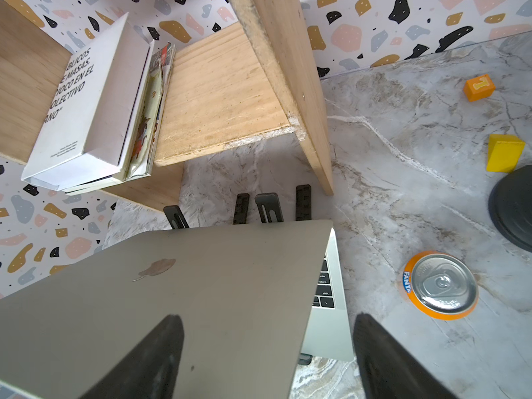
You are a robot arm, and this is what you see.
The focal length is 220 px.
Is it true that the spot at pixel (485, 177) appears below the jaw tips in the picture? No
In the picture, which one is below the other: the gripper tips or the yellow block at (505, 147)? The gripper tips
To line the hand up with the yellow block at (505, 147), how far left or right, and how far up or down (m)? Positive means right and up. (0.329, 0.007)
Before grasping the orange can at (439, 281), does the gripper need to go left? No
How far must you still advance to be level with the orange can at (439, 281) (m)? 0.106
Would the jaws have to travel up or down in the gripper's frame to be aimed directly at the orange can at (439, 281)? down
